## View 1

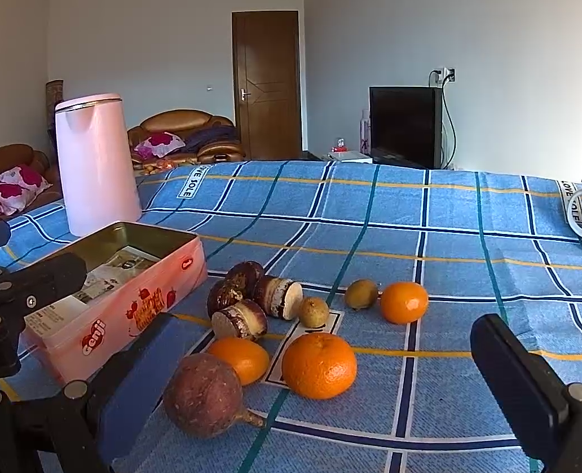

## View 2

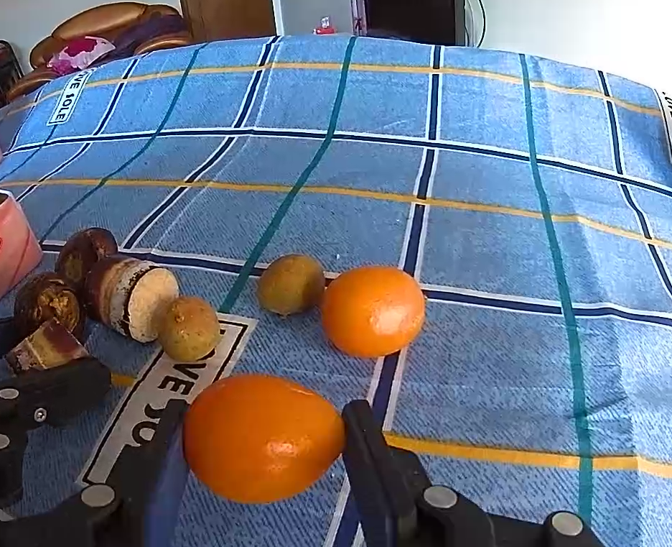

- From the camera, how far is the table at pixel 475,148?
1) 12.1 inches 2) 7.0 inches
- 1
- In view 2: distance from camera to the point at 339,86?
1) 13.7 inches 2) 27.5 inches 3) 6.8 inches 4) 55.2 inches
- 1
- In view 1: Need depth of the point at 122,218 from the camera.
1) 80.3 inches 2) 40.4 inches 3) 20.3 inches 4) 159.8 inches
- 3
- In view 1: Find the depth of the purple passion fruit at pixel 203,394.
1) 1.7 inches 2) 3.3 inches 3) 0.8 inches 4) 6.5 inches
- 4
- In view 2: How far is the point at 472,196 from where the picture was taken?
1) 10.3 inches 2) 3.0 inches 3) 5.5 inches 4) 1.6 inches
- 1
